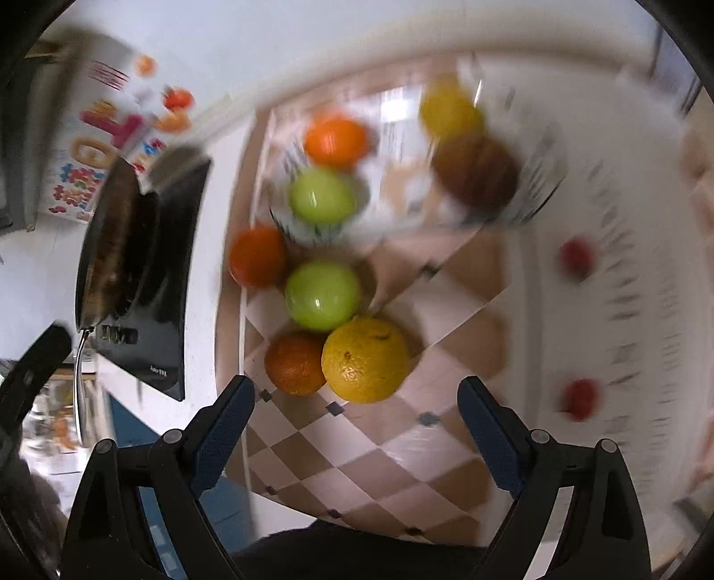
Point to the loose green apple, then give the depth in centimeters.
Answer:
(322, 296), 20.1 centimeters

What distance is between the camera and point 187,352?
0.341 metres

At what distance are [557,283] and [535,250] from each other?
1.21 inches

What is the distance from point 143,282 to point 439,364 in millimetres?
414

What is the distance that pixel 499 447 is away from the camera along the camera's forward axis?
70 millimetres

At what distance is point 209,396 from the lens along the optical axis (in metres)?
0.311

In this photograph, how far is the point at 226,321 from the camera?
12.03 inches

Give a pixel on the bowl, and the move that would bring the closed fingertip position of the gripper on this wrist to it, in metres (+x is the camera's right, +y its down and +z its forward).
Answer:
(536, 196), offset (0.134, -0.116, 0.034)

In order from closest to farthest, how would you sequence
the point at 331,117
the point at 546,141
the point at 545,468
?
the point at 545,468
the point at 546,141
the point at 331,117

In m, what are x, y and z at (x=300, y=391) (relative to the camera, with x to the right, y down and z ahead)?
(-0.043, 0.069, 0.207)

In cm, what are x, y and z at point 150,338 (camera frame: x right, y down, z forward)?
(-36.4, 6.2, 38.9)

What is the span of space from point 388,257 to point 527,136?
172 millimetres

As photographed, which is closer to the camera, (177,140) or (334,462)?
(334,462)

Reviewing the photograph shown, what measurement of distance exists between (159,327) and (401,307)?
39.8cm

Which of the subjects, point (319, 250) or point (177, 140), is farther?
point (177, 140)

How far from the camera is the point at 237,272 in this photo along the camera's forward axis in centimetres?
24.2

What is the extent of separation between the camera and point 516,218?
0.165m

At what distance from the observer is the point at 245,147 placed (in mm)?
340

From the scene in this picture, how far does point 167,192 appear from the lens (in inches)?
17.10
